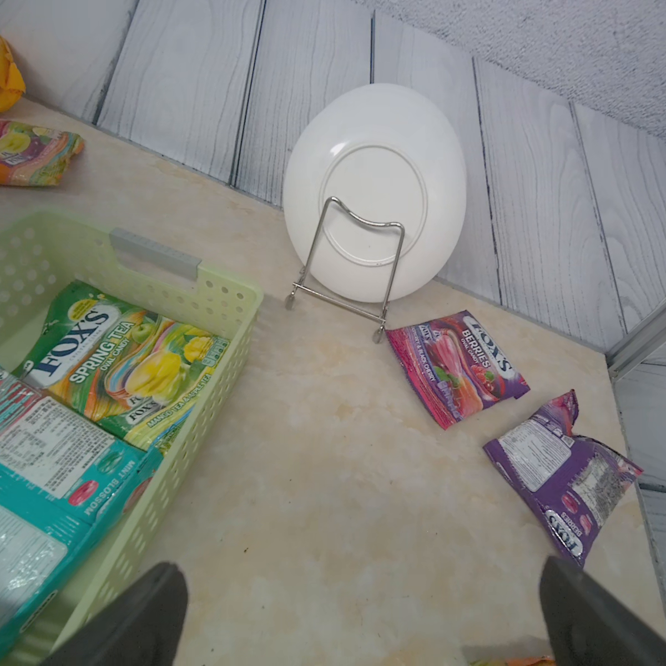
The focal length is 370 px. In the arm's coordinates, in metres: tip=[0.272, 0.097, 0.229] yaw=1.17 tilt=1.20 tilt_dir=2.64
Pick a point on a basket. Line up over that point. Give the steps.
Basket: at (237, 292)
Where the gripper would land: (281, 654)
Gap right in the picture ~ -0.087 m
Gap up in the picture ~ 0.240 m
Picture right, in the arm's axes = (cos(yaw), sin(yaw)) = (cos(1.17), sin(1.17)) = (0.390, 0.921)
Picture up, in the arm's axes = (-sin(yaw), cos(yaw)) = (-0.921, 0.390)
Move = gap right * picture right + gap up * picture up = -0.087 * (0.390, 0.921) + 0.240 * (-0.921, 0.390) = (-0.255, 0.013) m
Target = tip + move = (0.272, 0.097) + (-0.255, 0.013) = (0.017, 0.110) m
Distance to move = sqrt((-0.255)**2 + 0.013**2) = 0.255 m
Lined up to begin with (within 0.02 m)? 0.255 >= 0.02, so no
